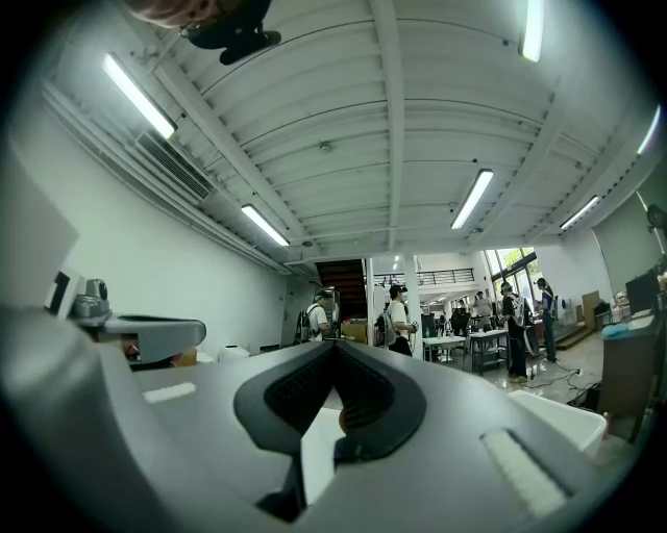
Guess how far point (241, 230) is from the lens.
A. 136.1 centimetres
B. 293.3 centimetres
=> B.
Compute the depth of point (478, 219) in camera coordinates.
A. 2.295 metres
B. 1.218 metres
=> A.
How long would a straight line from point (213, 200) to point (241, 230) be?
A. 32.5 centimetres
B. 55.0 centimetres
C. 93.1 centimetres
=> C.
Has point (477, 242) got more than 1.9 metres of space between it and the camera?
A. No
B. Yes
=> B.
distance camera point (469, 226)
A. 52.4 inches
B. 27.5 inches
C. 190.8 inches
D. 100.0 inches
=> D.
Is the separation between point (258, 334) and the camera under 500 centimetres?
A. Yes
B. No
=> A.
